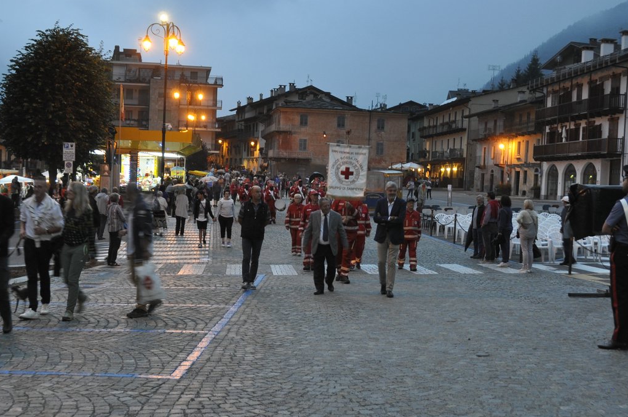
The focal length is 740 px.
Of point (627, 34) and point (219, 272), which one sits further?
point (627, 34)

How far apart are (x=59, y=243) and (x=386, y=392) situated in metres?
5.86

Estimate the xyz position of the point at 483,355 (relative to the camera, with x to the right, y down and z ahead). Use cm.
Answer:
(188, 163, 812)

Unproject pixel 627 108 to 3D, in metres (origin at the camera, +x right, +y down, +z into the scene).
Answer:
(20.48, -6.51, 48.28)

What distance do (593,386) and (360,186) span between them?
11.6 m

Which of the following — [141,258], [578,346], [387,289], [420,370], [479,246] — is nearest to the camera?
[420,370]

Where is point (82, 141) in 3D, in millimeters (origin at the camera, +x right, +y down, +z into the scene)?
(-11306, -3241, 36260)

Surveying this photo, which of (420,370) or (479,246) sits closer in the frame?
(420,370)

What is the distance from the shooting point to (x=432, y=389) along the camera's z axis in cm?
658

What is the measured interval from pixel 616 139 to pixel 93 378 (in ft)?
157

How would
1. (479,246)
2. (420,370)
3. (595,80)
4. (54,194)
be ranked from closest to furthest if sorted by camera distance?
(420,370) < (479,246) < (54,194) < (595,80)

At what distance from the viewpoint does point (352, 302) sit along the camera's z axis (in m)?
12.4

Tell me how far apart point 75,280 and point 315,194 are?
9.99 meters

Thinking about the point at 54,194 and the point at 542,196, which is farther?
the point at 542,196

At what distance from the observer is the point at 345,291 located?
13.9m

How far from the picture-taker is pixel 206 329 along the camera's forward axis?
959 centimetres

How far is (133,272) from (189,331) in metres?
1.43

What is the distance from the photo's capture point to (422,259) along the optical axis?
69.0 ft

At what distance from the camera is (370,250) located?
23875mm

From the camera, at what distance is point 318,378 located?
6.99 metres

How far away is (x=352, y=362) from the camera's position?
7.71 metres

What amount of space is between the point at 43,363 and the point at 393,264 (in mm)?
6949

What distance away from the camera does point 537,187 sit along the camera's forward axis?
64362 mm
